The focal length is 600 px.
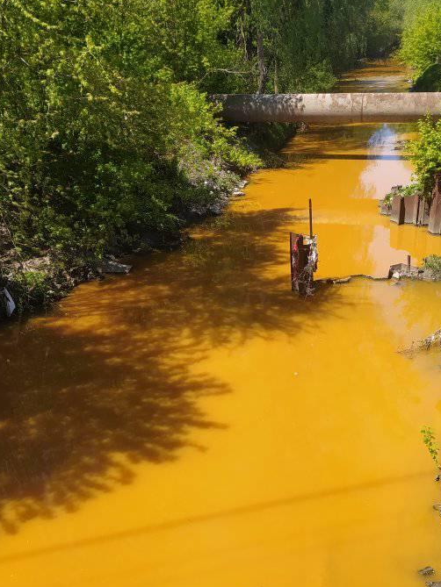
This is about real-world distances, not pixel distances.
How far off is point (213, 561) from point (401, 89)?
35.0 m

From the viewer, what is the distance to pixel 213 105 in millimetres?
18365

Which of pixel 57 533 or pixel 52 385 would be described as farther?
pixel 52 385

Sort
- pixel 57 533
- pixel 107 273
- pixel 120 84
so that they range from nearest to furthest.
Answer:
pixel 57 533, pixel 120 84, pixel 107 273

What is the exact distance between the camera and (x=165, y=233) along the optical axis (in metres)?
16.3

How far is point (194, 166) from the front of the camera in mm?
16913

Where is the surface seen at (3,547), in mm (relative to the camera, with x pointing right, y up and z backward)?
(-2416, -2827, -6593)

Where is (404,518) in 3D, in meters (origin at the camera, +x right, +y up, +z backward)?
(2.12, -2.60, -6.67)

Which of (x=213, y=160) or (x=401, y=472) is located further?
(x=213, y=160)

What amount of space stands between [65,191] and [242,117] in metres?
10.5

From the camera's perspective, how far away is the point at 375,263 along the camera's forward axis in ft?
46.5

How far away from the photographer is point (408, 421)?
8.34 m

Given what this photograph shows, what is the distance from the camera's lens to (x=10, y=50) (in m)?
9.85

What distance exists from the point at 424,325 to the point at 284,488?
526cm

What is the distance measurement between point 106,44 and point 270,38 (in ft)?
48.4

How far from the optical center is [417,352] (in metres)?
10.1

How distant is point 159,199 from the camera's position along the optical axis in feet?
49.3

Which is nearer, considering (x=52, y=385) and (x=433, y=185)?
(x=52, y=385)

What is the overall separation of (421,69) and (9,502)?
30.8 metres

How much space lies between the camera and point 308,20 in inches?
950

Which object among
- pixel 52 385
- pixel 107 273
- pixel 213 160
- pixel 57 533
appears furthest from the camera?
pixel 213 160

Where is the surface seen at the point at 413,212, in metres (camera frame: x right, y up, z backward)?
(5.35, 2.23, -16.43)

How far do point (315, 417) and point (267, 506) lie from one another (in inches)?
75.5
